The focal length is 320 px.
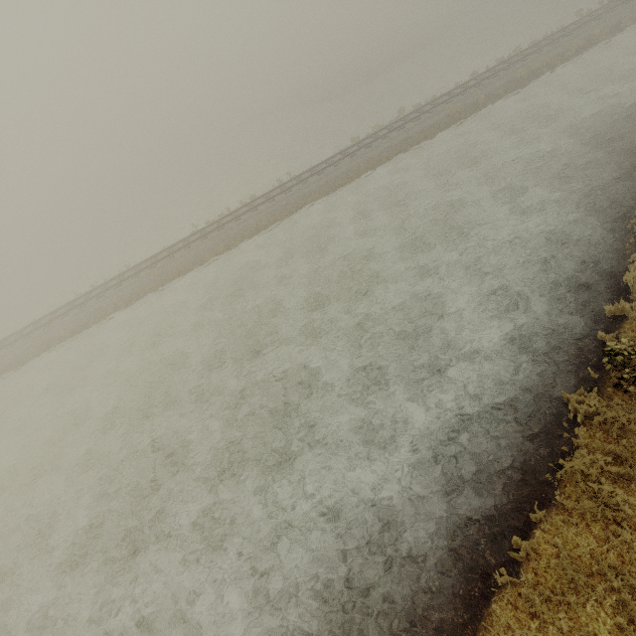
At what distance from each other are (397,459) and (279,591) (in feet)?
13.0

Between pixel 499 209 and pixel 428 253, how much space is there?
12.4 ft

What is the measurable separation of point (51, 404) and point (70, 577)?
11144 mm

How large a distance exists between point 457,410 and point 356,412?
2.83 metres

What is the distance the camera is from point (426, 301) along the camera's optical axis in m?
11.7

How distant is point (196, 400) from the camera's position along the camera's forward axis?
1277 cm

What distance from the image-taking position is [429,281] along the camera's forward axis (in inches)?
489

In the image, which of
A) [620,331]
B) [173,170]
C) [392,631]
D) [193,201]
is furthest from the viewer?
[173,170]

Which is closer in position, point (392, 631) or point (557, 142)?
point (392, 631)

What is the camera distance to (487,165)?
56.0ft

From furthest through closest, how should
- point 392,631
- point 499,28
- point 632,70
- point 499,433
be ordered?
1. point 499,28
2. point 632,70
3. point 499,433
4. point 392,631

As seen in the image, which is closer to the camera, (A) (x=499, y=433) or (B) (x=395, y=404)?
(A) (x=499, y=433)

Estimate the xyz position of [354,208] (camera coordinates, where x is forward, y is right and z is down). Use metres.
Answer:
(19.77, 2.25, -6.83)

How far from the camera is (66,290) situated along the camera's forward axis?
32.4 m

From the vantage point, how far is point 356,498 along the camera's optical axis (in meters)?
7.87

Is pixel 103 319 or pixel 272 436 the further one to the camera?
pixel 103 319

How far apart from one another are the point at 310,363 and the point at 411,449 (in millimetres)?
4814

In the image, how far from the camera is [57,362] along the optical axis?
20984 millimetres

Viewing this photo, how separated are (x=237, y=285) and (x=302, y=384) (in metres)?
9.38

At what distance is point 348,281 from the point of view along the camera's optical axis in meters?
14.5

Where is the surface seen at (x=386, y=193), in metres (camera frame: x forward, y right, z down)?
(19.50, 4.17, -7.65)
